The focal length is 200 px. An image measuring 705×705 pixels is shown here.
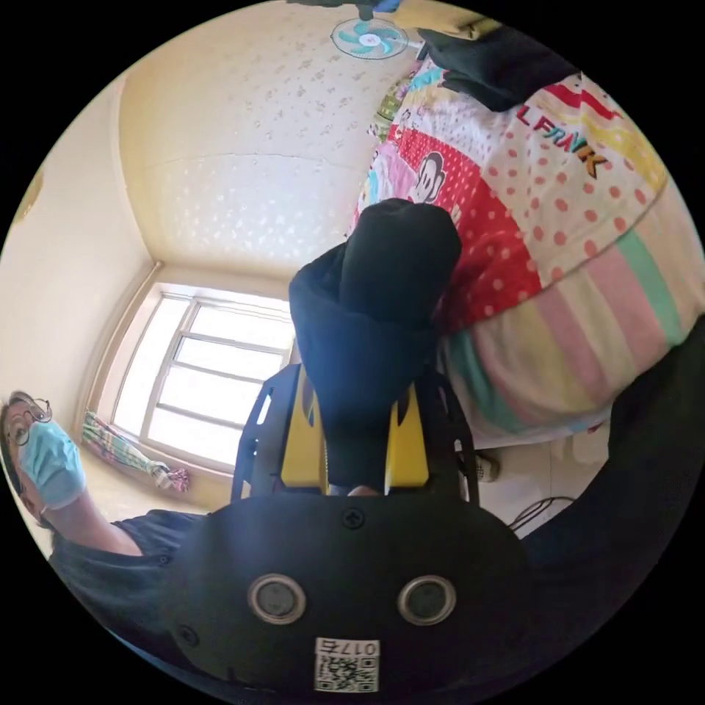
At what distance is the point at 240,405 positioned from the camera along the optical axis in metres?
2.301

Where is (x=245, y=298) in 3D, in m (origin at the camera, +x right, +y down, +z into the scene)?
(-1.605, -0.896, 2.721)

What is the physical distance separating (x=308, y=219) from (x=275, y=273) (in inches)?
41.85

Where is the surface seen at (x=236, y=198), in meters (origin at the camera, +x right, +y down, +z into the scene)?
(-1.336, -1.815, 1.671)

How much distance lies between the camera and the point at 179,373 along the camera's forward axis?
2.177 meters

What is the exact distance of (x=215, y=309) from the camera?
105.92 inches

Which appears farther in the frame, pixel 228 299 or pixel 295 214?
pixel 228 299

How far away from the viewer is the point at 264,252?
2.439 metres

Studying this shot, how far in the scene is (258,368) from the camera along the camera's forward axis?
8.418ft

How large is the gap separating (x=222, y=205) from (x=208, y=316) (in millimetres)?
1608

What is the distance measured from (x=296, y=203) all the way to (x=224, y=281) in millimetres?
1618

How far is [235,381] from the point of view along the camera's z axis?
2.398 m

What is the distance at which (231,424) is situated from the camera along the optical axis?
2131 mm

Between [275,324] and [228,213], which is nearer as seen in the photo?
[228,213]

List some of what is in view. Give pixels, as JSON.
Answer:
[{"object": "black thermal pants", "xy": [389, 294]}, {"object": "mask", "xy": [44, 470]}, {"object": "window", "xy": [205, 374]}]

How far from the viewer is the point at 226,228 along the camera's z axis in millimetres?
2013

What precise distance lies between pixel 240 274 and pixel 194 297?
84.8cm

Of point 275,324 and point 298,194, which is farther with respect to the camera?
point 275,324
